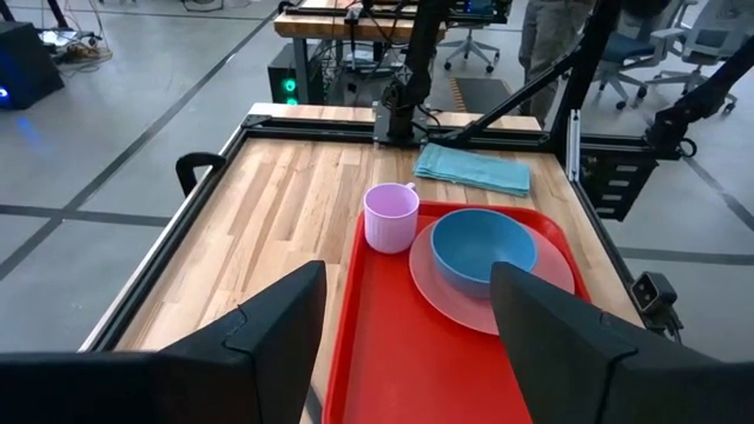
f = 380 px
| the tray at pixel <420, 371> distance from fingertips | 42cm |
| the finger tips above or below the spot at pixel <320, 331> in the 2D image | above |
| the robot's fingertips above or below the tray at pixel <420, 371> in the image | above |
